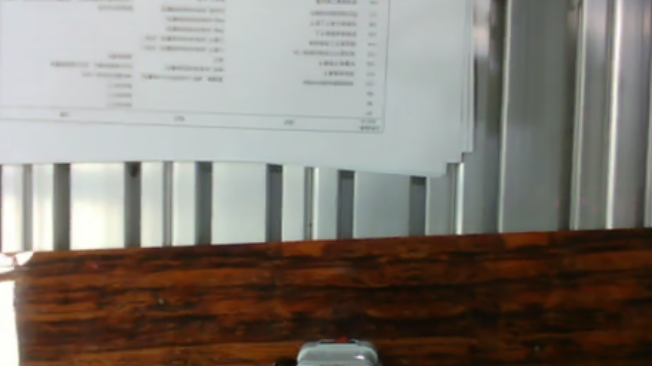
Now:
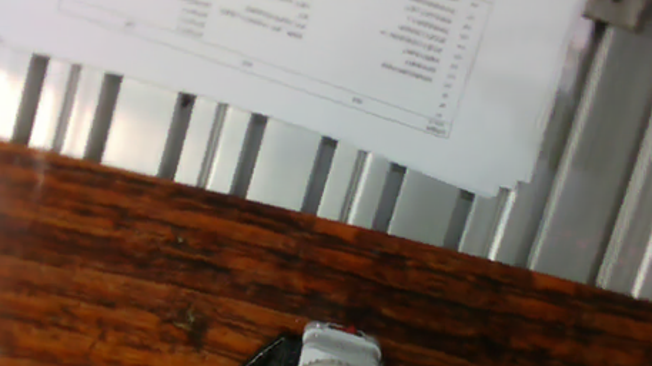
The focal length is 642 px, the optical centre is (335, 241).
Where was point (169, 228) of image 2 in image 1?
[147, 293]
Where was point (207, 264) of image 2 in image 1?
[193, 316]
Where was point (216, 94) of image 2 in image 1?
[158, 155]
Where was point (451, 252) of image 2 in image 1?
[419, 238]
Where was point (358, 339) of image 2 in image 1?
[351, 346]
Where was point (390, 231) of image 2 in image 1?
[355, 235]
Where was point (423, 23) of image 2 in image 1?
[330, 33]
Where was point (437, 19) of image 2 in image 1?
[342, 25]
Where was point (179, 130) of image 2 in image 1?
[133, 198]
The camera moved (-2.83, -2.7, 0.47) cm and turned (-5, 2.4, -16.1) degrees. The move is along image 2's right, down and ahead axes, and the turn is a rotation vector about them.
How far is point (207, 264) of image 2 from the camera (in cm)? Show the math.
In image 1: (193, 316)
Lens distortion: small
Without the rotation = (193, 316) rotated by (5, -2.4, 16.1) degrees = (158, 215)
Parallax in x = 158 - 207 = -49 px
Pixels from centre = 158 - 335 = -177 px
Depth = (focal length * move right - pixels from centre * move ahead) / parallax = (642 * (-2.83) - (-177) * 0.47) / (-49) = (-1816.86 - (-83.19)) / (-49) = -1733.67 / (-49) = 35.4 cm
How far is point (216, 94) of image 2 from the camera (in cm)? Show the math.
In image 1: (158, 155)
Lens distortion: small
Without the rotation = (158, 155) rotated by (5, -2.4, 16.1) degrees = (165, 45)
Parallax in x = 165 - 216 = -51 px
Pixels from centre = 165 - 335 = -170 px
Depth = (focal length * move right - pixels from centre * move ahead) / parallax = (642 * (-2.83) - (-170) * 0.47) / (-51) = (-1816.86 - (-79.9)) / (-51) = -1736.96 / (-51) = 34.1 cm
